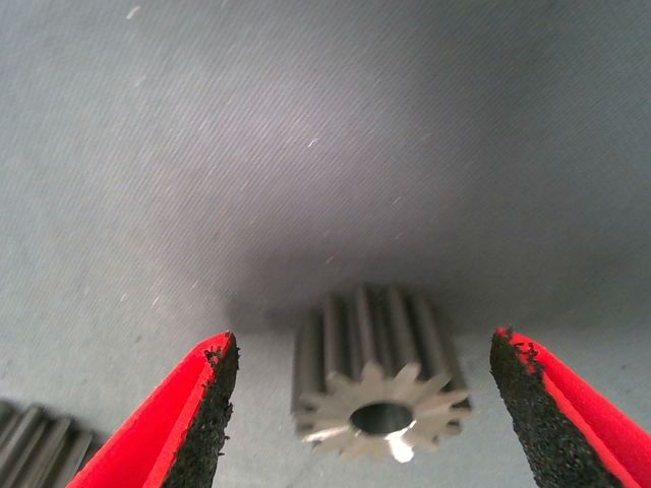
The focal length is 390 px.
**Is it the case that the point at (x=560, y=220) is closer to the camera than the point at (x=258, y=356)?**
Yes.

**Is it the case that the point at (x=394, y=266) is closer to the camera than the point at (x=16, y=418)?**
Yes.

**Is it the case that the point at (x=42, y=316) is closer to the camera than the point at (x=4, y=157)?**
No.

**Is it the case that the point at (x=126, y=360) is closer to the camera than the smaller gear at pixel (x=376, y=376)?**
No.

**Between the smaller gear at pixel (x=376, y=376) and the point at (x=4, y=157), what's the distance?**
About 0.086 meters.

